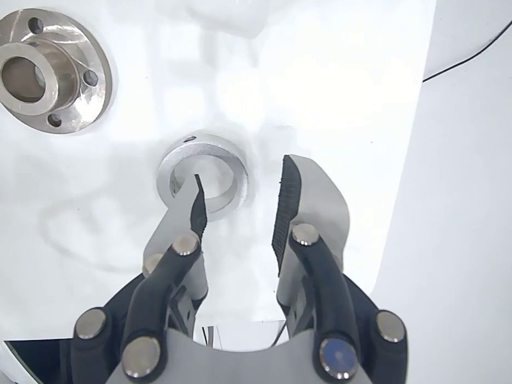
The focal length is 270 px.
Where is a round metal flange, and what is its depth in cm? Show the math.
Pixel: (47, 70)
Edge pixels: (8, 109), (87, 31)
Span in the image = √((87 - 8)² + (109 - 31)²) = 111 px
Actual span ≈ 5.0 cm
Distance = focal length × actual span / span in the image = 270 × 5.0 / 111 = 12.2 cm
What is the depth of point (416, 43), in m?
0.136
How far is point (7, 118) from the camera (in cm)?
13.9
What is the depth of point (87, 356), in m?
0.065
